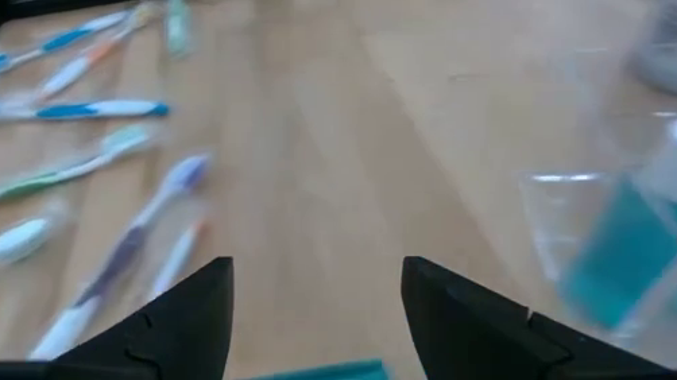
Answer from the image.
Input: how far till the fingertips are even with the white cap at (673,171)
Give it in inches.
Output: 1.5 in or so.
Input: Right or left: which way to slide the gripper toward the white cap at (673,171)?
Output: Going by the photo, right.
